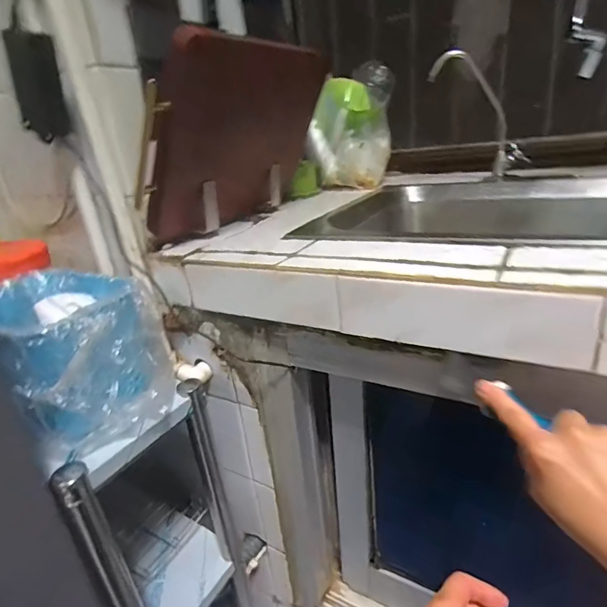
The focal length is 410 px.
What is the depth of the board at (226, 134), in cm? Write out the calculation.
Edge pixels: (189, 24), (189, 238)
Physical size ~ 30.5 cm
Size in the image = 238 - 24 = 214 px
Distance = focal length * physical size / size in the image = 410 * 30.5 / 214 = 58.4 cm
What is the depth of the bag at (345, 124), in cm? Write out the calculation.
Edge pixels: (370, 60), (364, 189)
Physical size ~ 26.4 cm
Size in the image = sqrt((370 - 364)**2 + (189 - 60)**2) = 129 px
Distance = focal length * physical size / size in the image = 410 * 26.4 / 129 = 83.9 cm
